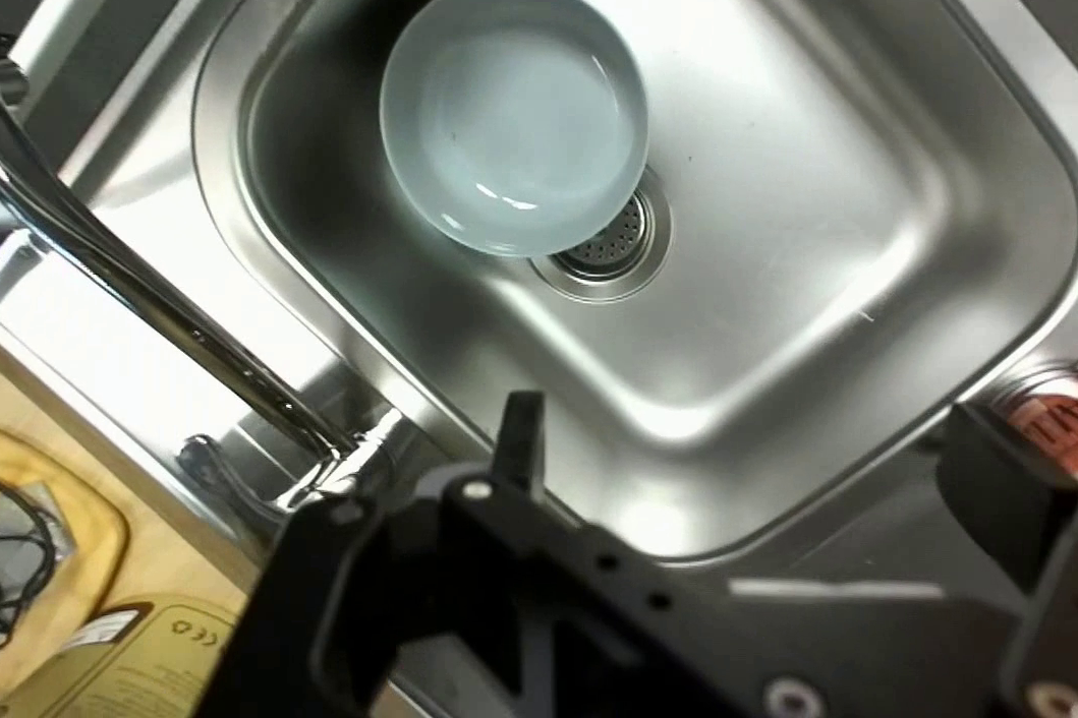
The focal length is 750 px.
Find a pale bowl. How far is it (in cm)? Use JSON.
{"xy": [516, 123], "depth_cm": 54.5}
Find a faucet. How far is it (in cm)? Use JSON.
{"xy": [146, 272], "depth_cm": 34.4}
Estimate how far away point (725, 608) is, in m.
0.087
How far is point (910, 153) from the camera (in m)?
0.506
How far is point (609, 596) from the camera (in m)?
0.086
